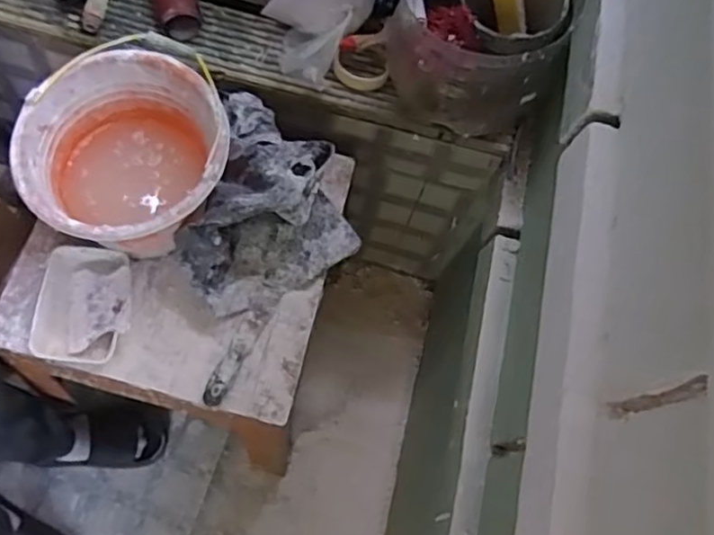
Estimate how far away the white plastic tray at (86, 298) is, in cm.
92.7
